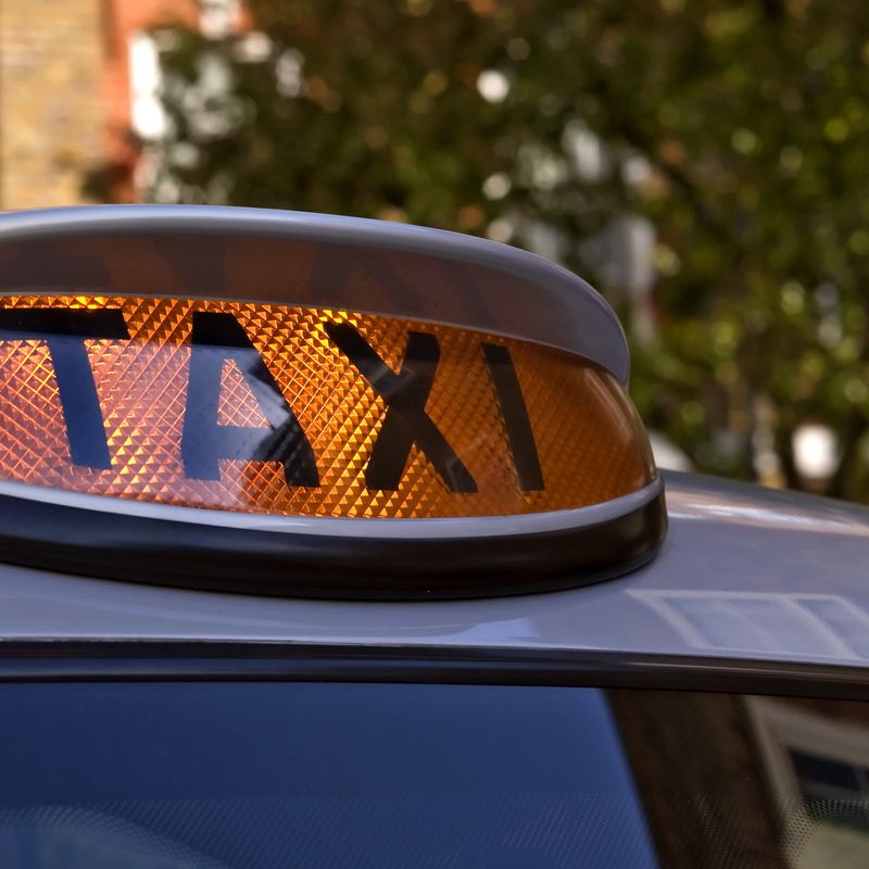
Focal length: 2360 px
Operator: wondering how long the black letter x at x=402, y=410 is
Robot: 0.10 m
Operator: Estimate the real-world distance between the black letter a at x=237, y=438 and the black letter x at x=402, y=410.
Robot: 0.10 m
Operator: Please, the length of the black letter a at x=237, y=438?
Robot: 0.10 m
